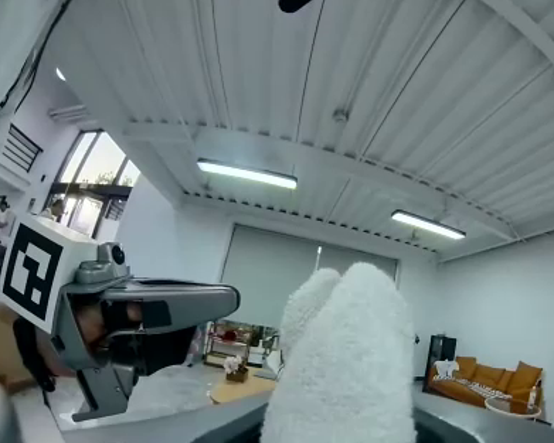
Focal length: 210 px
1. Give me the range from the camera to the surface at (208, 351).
351.1 cm
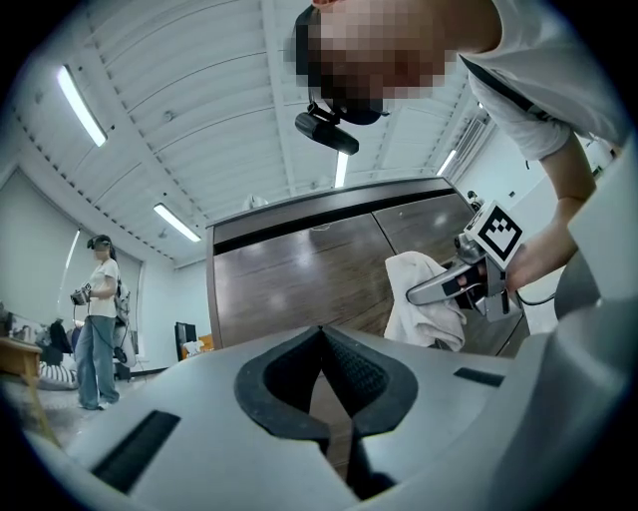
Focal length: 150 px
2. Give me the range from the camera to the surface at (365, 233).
31.4 cm
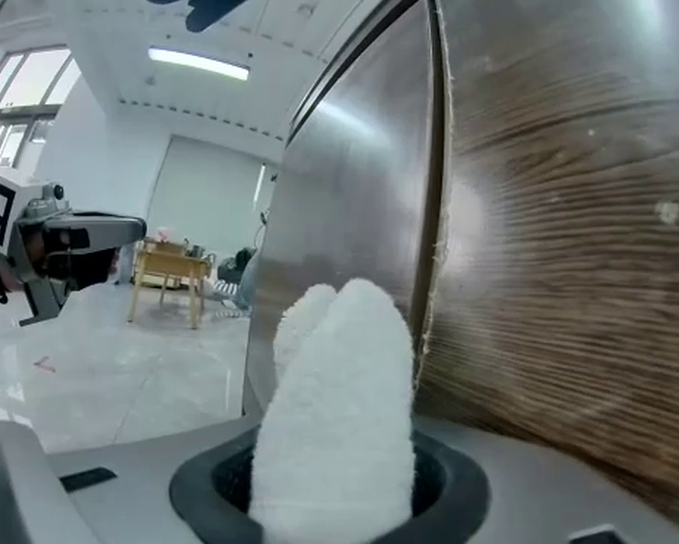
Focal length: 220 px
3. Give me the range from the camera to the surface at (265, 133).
372.8 cm
